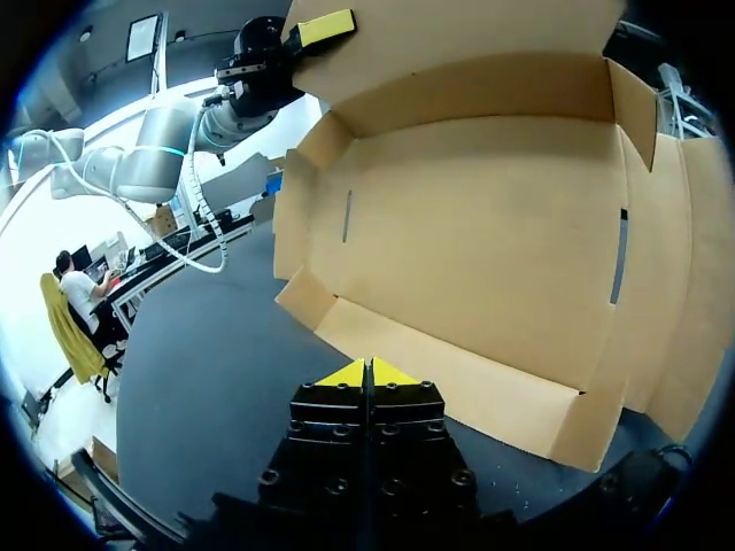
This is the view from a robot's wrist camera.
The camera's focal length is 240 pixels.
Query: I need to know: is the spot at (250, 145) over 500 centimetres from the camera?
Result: no
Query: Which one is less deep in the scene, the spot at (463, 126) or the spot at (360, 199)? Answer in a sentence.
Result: Of the spot at (463, 126) and the spot at (360, 199), nearest the camera position is the spot at (463, 126).
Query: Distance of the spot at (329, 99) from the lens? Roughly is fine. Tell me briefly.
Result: The spot at (329, 99) is at a depth of 15 centimetres.
